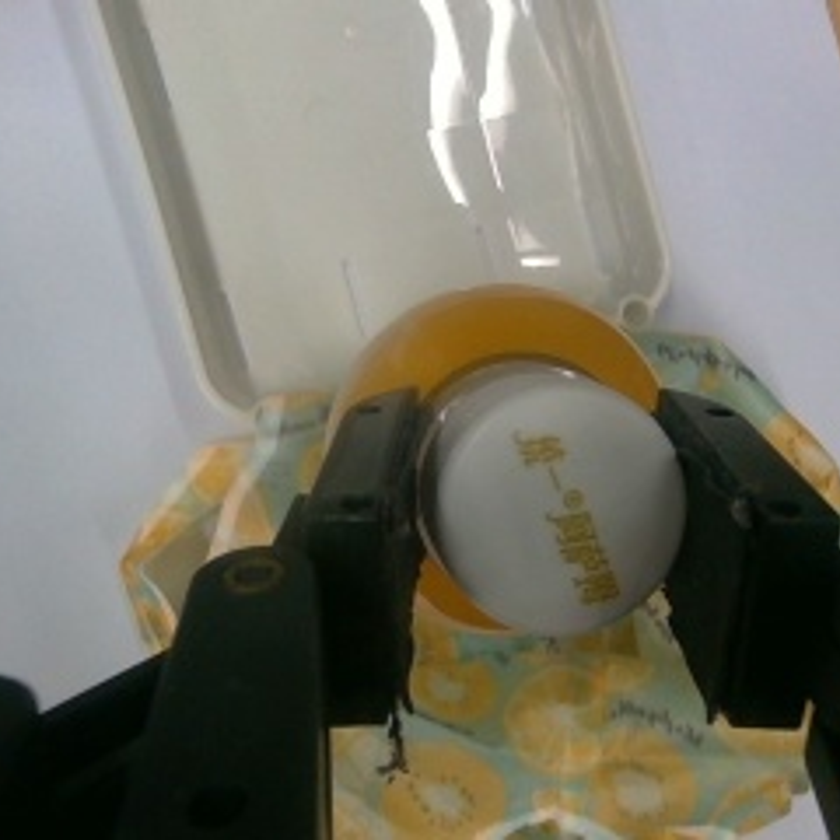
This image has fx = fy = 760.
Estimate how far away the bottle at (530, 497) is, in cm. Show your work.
Actual span ≈ 3.1 cm
Edge pixels: (425, 497), (684, 497)
Apparent span = 684 - 425 = 259 px
Depth = focal length * actual span / apparent span = 760 * 3.1 / 259 = 9.1 cm
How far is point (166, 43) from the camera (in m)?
0.320
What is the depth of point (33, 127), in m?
0.314
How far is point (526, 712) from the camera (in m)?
0.294
